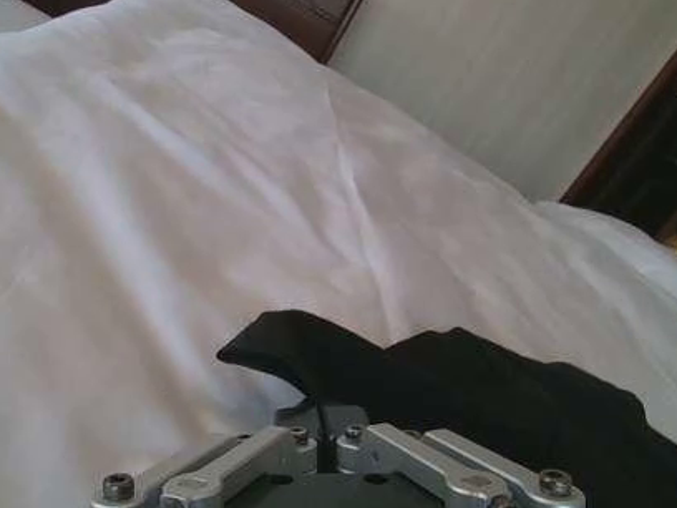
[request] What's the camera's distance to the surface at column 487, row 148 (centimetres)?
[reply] Approx. 353.7 cm.
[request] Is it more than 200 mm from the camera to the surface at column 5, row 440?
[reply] No.
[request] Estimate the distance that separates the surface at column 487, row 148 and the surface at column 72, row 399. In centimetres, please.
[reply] Approx. 351.7 cm.
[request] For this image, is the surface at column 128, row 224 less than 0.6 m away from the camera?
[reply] Yes.
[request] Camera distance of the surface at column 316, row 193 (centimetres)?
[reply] Approx. 47.8 cm.
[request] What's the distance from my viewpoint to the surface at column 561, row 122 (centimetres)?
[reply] Approx. 352.0 cm.
